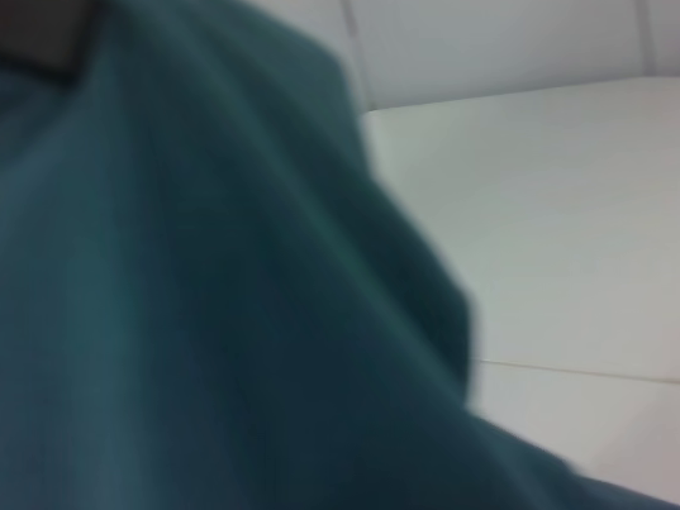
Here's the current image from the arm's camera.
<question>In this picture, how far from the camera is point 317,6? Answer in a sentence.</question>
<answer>In camera coordinates, point 317,6 has a depth of 41.6 inches.</answer>
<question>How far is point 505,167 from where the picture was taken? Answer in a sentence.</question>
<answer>The estimated depth of point 505,167 from the camera is 29.4 inches.</answer>
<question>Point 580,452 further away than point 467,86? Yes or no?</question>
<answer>no</answer>
